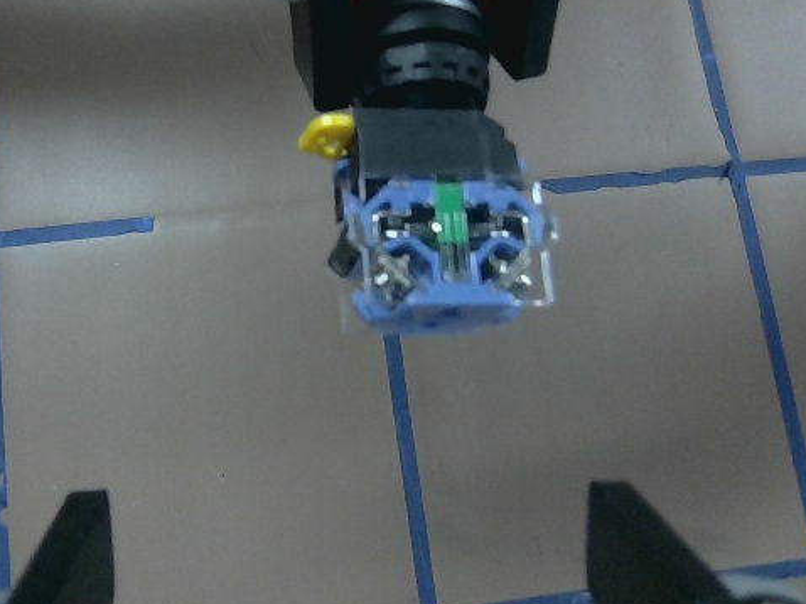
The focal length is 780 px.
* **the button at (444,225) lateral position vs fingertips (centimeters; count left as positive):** -2
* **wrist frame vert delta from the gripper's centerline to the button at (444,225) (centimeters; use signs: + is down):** -6
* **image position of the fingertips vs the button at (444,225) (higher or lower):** lower
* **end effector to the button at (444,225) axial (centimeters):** 2
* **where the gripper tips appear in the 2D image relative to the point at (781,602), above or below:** above
